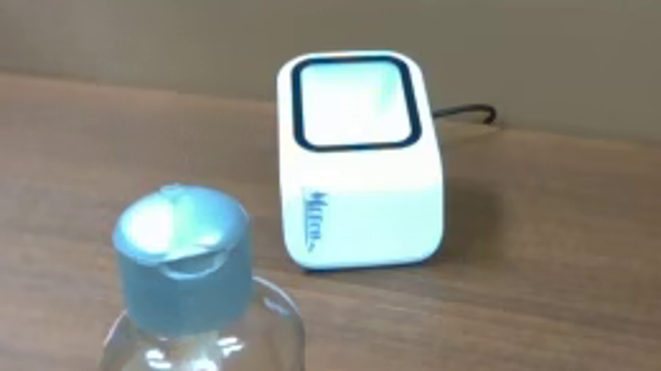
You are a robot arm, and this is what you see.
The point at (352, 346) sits 0.41 m from the camera.
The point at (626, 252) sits 0.47 m from the camera.
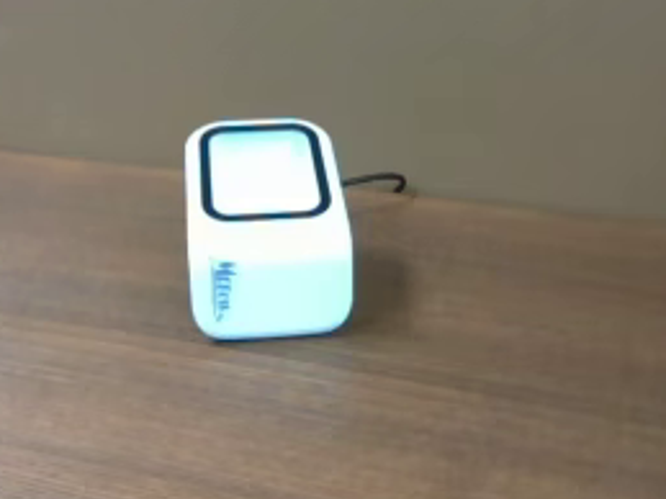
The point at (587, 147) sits 0.60 m from the camera.
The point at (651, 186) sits 0.60 m from the camera.
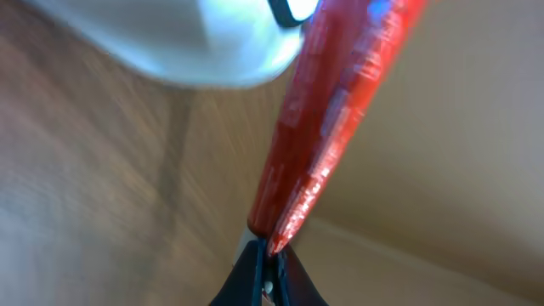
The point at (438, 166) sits 0.40 m from the camera.
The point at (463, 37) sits 0.25 m from the camera.
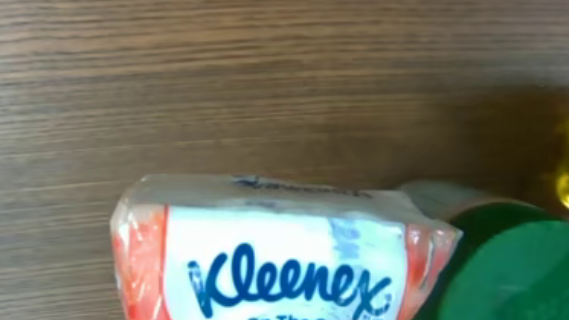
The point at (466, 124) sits 0.23 m from the camera.
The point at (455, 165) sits 0.24 m from the camera.
